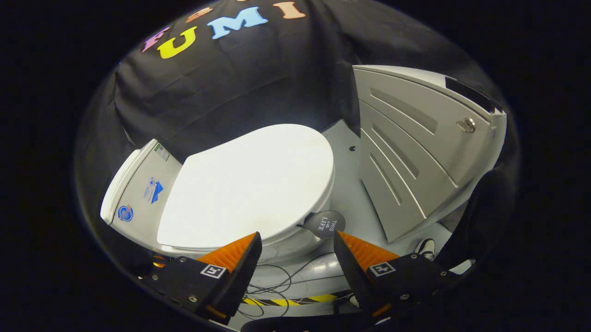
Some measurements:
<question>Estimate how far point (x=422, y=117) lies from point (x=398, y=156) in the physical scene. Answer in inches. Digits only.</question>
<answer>5.3</answer>
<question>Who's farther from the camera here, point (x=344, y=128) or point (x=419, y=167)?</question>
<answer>point (x=344, y=128)</answer>
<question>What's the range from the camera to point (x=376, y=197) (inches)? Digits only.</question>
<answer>19.0</answer>
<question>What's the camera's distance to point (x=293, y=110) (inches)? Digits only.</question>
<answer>37.9</answer>
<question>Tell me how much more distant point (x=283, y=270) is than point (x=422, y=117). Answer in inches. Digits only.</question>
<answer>11.8</answer>
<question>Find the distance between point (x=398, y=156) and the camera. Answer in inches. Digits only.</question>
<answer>10.8</answer>
